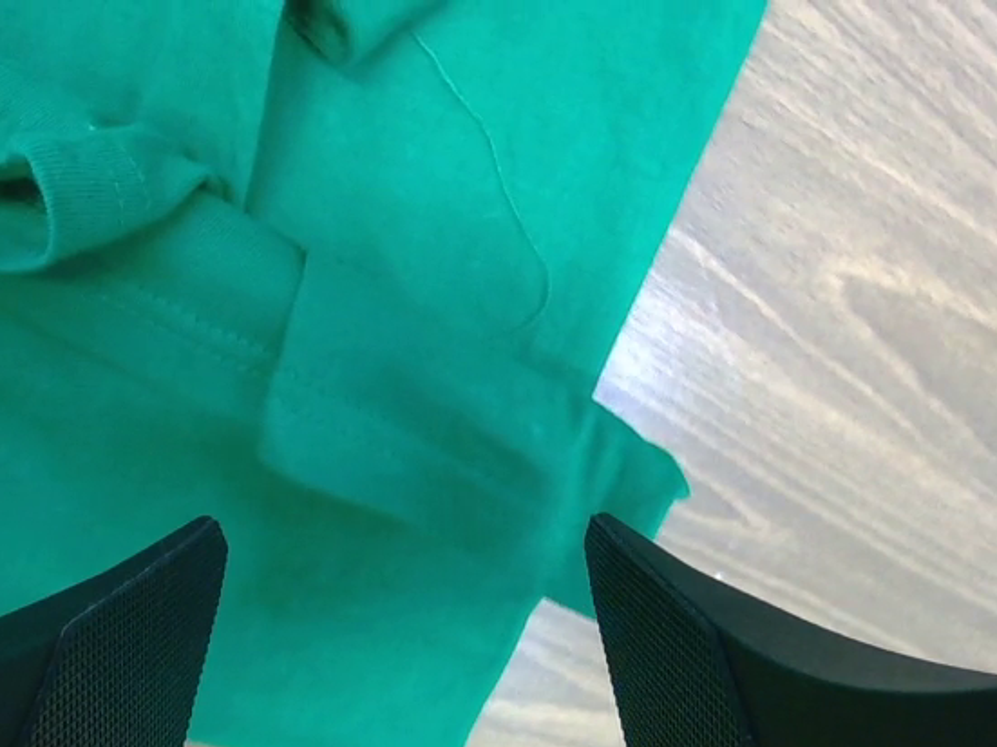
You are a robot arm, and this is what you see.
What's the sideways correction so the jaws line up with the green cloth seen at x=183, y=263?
1.8 inches to the left.

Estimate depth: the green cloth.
5.9 inches.

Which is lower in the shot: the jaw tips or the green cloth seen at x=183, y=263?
The jaw tips.

